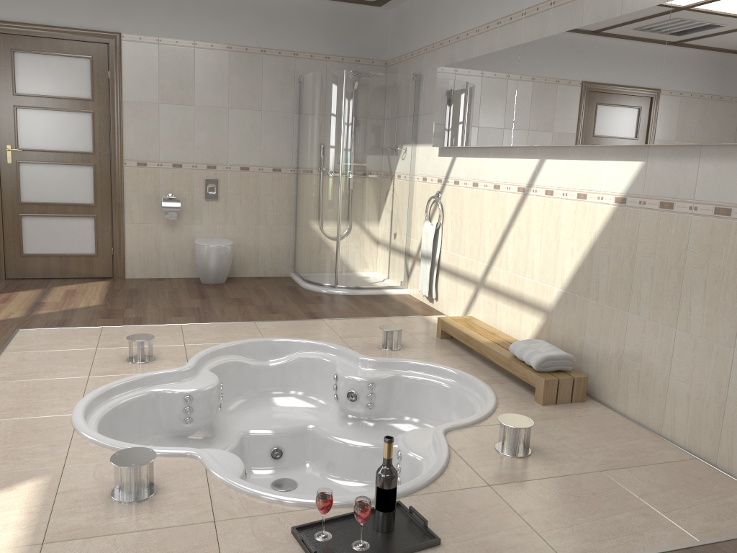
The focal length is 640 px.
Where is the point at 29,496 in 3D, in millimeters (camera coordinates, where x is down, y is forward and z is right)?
(741, 2150, -1143)

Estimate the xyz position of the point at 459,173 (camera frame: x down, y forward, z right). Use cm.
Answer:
(-77, 479, 68)

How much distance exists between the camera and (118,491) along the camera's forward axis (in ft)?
7.22

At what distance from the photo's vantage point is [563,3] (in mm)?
3570

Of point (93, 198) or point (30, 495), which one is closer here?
point (30, 495)

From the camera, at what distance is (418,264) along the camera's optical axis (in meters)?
5.55

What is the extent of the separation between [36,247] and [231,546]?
4541mm

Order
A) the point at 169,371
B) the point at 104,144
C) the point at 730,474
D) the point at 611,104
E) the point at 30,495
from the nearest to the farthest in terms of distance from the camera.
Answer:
the point at 30,495 → the point at 730,474 → the point at 611,104 → the point at 169,371 → the point at 104,144

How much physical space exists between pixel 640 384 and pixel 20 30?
5308 mm

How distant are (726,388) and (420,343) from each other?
1.96 meters

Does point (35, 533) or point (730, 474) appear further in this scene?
point (730, 474)

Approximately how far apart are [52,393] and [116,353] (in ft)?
2.12

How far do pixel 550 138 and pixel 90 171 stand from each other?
158 inches

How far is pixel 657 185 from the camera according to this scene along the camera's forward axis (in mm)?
2917

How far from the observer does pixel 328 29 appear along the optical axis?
19.7 feet

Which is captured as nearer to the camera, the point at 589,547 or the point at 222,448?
the point at 589,547

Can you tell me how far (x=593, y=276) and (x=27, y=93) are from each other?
15.5 feet

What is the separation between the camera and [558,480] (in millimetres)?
2443

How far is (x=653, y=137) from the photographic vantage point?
2.82 metres

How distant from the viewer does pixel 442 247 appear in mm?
5090

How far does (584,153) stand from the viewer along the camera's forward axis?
3404mm

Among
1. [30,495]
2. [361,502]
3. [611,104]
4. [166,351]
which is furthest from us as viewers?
[166,351]

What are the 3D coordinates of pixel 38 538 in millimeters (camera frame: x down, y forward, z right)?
(789, 1924, -995)
